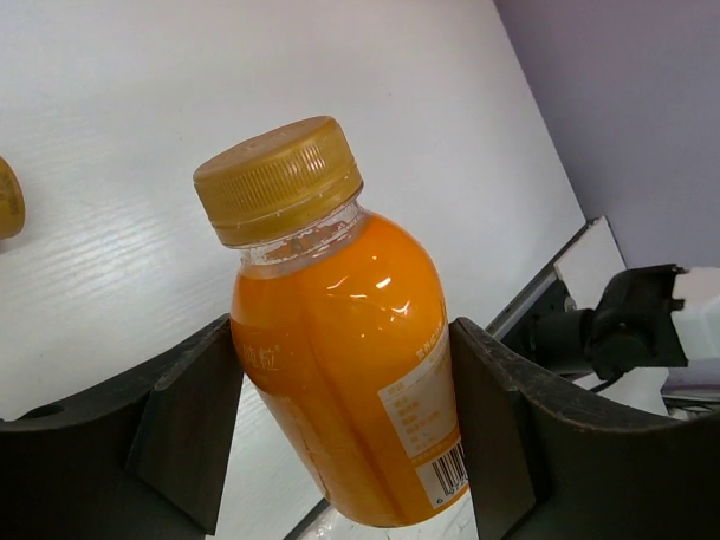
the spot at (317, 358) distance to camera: 11cm
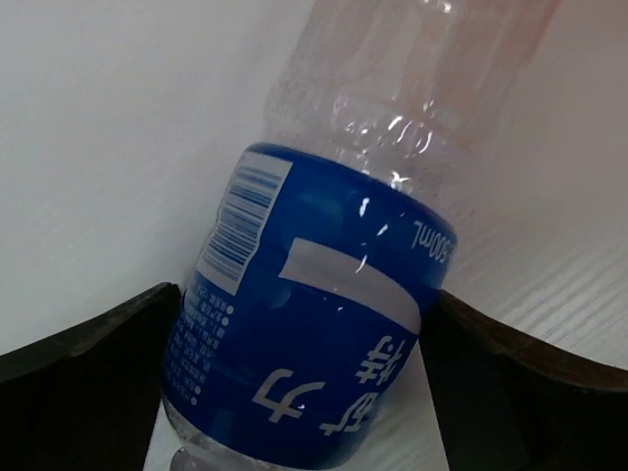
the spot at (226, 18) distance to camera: 15cm
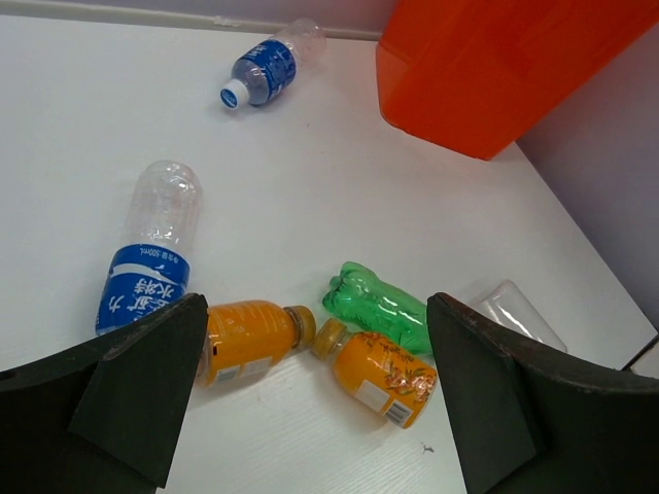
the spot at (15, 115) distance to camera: 40cm
